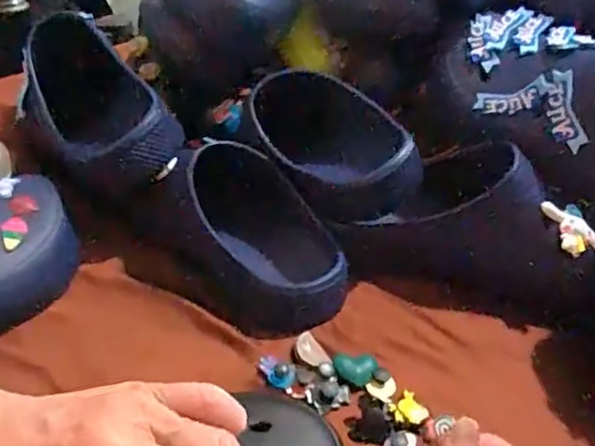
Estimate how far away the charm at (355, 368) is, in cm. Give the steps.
Edge pixels: (333, 366), (379, 366)
Actual size ~ 3.2 cm
Size in the image = 379 - 333 = 46 px
Focal length ~ 610 px
Depth = focal length * actual size / size in the image = 610 * 3.2 / 46 = 42.4 cm
